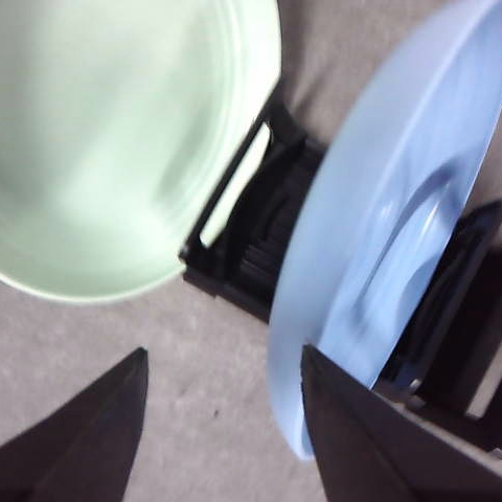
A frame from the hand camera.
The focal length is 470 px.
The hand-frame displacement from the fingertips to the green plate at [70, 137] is 71 millimetres to the left, 42 millimetres up and 116 millimetres forward.
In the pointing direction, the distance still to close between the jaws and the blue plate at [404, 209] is 125 millimetres.
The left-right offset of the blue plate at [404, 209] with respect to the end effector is 90 millimetres to the right.
